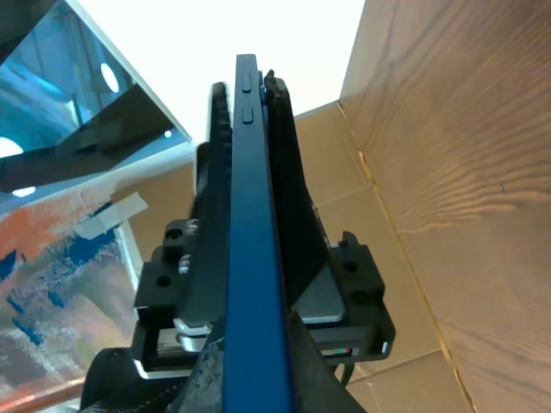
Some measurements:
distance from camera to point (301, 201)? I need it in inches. 4.6
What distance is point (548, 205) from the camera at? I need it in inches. 14.3
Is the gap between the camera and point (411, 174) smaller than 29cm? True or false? false
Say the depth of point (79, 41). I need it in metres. 0.473
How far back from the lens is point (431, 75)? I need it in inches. 18.6
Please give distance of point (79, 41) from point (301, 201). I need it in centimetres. 49.7
